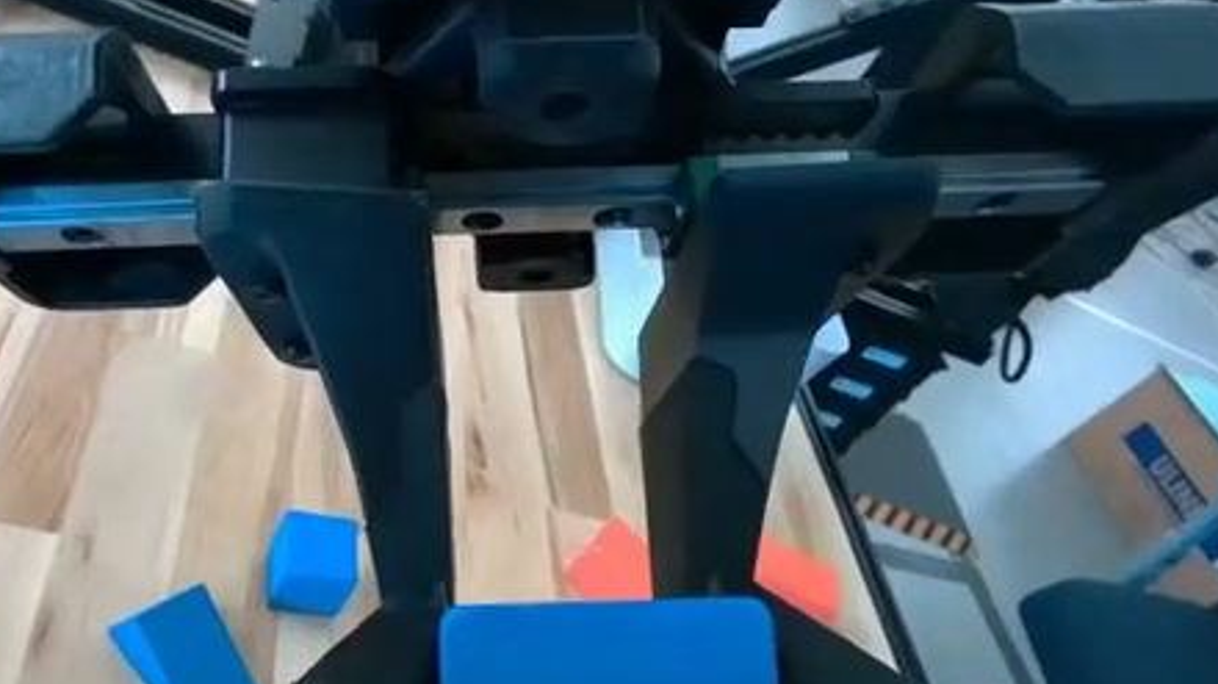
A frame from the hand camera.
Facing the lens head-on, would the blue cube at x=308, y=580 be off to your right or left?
right
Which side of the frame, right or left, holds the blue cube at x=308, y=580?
left
